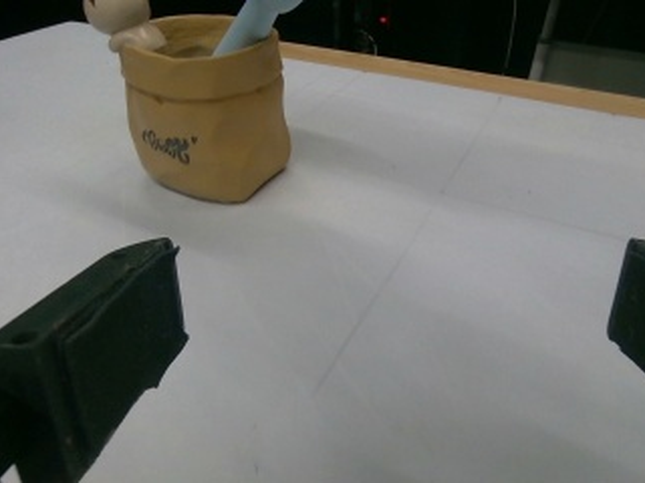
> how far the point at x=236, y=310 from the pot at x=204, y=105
The distance is about 9.5 cm.
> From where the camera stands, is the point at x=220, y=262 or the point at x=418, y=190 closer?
The point at x=220, y=262 is closer to the camera.
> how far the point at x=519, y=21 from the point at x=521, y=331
That's roughly 155.6 cm.
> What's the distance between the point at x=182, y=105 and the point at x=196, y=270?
About 7.6 cm apart.
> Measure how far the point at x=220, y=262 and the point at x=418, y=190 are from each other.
Just about 11.3 cm.
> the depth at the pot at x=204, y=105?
20.3 cm.
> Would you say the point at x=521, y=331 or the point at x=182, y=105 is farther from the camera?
It's the point at x=182, y=105.
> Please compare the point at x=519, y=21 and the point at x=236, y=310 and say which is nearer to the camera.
The point at x=236, y=310 is nearer.
